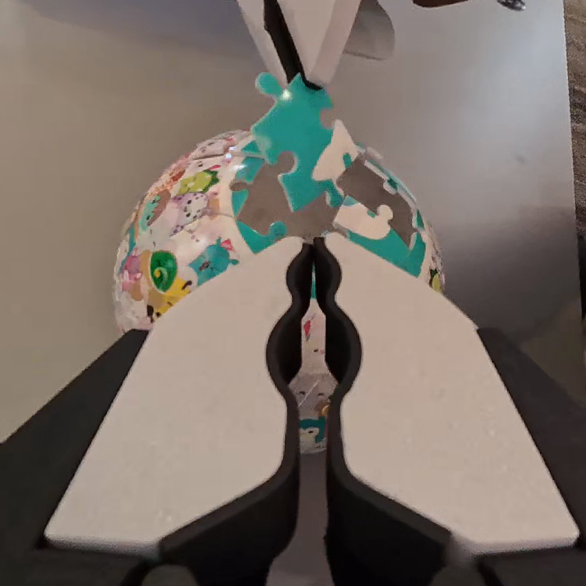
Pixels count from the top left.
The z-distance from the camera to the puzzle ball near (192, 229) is 17.3 cm.
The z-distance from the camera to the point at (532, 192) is 40.4 cm.
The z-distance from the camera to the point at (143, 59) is 40.2 cm.
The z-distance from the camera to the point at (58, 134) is 34.6 cm.
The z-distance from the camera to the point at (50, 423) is 8.0 cm.
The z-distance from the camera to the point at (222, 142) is 19.3 cm.
